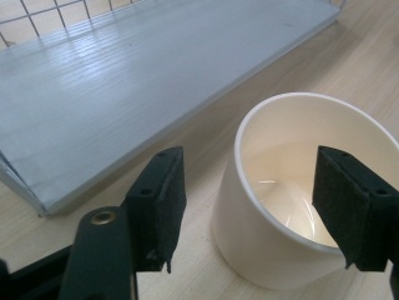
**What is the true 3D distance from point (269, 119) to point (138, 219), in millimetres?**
102mm

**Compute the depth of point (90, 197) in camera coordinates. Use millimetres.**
I'd estimate 192mm.

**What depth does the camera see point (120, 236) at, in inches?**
About 2.5in.

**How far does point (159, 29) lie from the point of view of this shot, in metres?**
Roughly 0.279m.

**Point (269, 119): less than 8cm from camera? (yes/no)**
No.

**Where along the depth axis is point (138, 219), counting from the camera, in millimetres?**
73mm or so.

